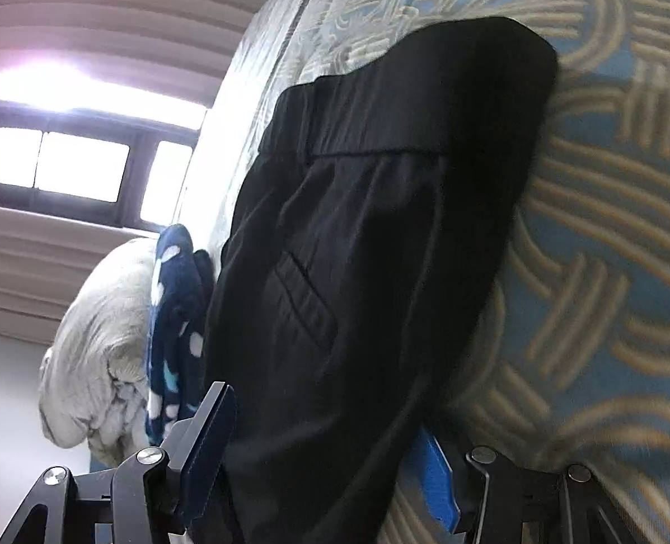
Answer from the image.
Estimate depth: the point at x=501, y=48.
8.5cm.
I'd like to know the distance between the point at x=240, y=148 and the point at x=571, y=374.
46.5cm.
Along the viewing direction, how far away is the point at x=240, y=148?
44.5cm.
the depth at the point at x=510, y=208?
9.2cm.
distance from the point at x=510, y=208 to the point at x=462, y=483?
7.6cm.
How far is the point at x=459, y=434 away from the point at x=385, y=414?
3.1cm.
